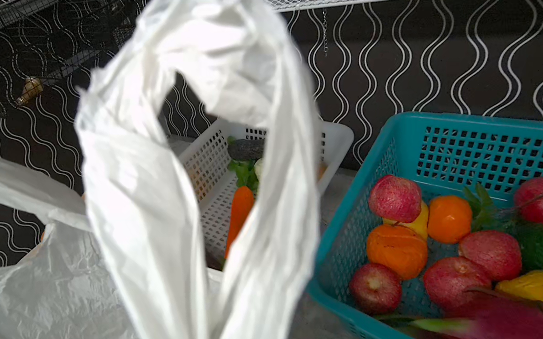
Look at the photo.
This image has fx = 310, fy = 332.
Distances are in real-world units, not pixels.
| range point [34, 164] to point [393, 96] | 69 centimeters |
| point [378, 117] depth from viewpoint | 58 centimeters |
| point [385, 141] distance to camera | 51 centimeters |
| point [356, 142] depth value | 62 centimeters |
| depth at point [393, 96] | 55 centimeters |
